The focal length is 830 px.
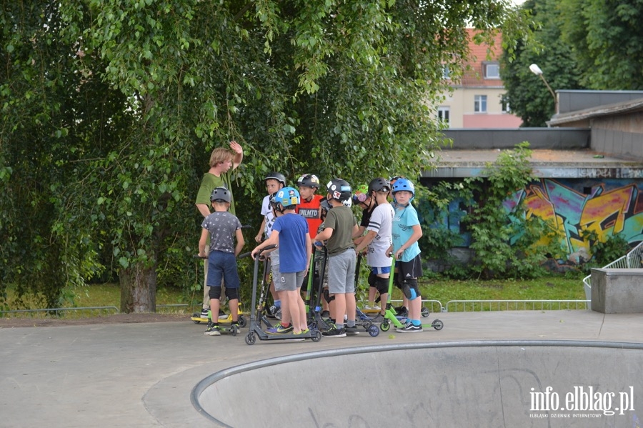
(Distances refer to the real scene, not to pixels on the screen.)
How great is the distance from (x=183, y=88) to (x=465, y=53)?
680cm

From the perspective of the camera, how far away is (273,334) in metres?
9.49

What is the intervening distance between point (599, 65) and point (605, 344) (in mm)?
31353

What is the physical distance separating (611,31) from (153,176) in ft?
89.2

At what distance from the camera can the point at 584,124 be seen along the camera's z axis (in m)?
30.6

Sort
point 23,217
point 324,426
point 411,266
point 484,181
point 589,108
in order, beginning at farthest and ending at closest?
point 589,108 > point 484,181 > point 23,217 > point 411,266 > point 324,426

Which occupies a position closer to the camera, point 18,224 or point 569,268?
point 18,224

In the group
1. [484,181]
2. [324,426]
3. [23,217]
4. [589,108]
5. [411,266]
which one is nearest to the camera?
[324,426]

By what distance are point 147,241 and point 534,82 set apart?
4356 cm

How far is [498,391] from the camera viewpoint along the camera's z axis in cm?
900

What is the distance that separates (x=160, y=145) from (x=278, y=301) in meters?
2.51

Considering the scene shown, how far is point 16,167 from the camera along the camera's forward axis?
11266 millimetres

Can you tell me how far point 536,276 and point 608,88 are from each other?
17.8m

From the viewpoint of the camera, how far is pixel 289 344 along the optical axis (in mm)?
9344

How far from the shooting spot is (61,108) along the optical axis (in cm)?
1134

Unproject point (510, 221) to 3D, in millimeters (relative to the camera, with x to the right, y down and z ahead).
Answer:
(5245, 218, 23141)

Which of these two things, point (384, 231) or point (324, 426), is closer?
point (324, 426)

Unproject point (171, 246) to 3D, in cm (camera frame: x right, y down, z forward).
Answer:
(-200, 44, 1110)

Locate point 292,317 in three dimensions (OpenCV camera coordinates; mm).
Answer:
(-323, 1158, 9320)

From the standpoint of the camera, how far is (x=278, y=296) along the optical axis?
35.9 ft

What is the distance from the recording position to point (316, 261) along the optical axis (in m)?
10.6

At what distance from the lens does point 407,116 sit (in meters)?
11.9
